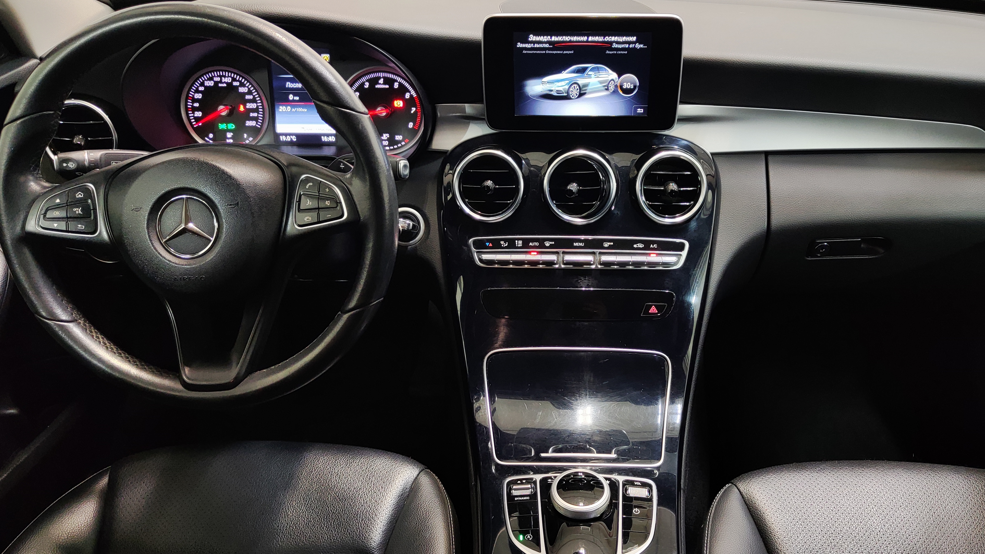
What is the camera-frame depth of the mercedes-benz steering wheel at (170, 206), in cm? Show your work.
Opposite edges: (0, 203), (396, 203)
Physical span parallel to the image plane ≈ 38.3 cm
Span in the image = 396 - 0 = 396 px
Focal length ≈ 770 px
Depth = focal length · physical span / span in the image = 770 · 38.3 / 396 = 74.5 cm
